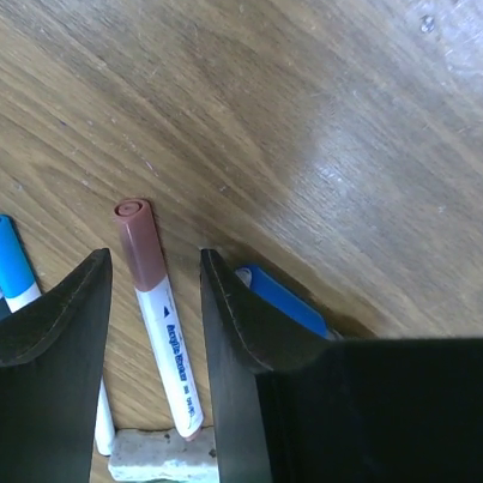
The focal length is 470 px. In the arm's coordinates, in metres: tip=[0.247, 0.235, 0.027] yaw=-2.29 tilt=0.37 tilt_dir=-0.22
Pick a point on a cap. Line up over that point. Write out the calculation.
Cap: pixel (139, 237)
Where the gripper would land: (159, 244)
Offset right in the image ≈ -0.005 m
Offset up in the image ≈ 0.005 m
Image right, in the arm's axes = (cos(yaw), sin(yaw)) = (cos(-2.29), sin(-2.29)) = (-0.659, -0.752)
Image up, in the arm's axes = (-sin(yaw), cos(yaw)) = (0.752, -0.659)
Move = offset right · image right + offset up · image up = -0.005 · (-0.659, -0.752) + 0.005 · (0.752, -0.659) = (0.007, 0.000) m
Goal = tip + move = (0.247, 0.235) + (0.007, 0.000) = (0.254, 0.235) m
Length of the move = √(0.007² + 0.000²) = 0.007 m
Already lined up (within 0.02 m)? 0.007 < 0.02, so yes
